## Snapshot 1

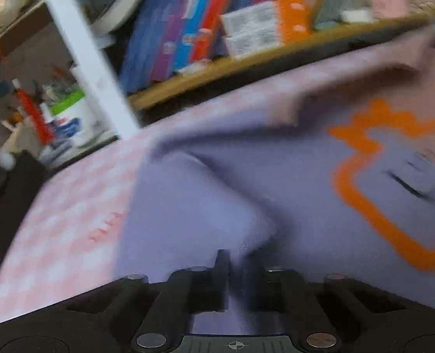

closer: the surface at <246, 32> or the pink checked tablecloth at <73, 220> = The pink checked tablecloth at <73, 220>
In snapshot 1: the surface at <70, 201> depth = 365 mm
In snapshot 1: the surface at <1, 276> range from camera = 284 mm
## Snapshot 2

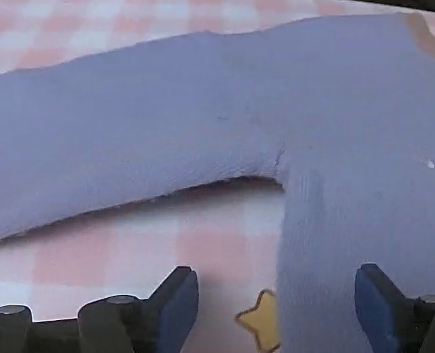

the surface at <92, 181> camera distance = 197 mm
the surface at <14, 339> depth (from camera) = 84 mm
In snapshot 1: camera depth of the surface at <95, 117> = 525 mm
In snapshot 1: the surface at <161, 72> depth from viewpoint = 509 mm
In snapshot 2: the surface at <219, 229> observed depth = 200 mm
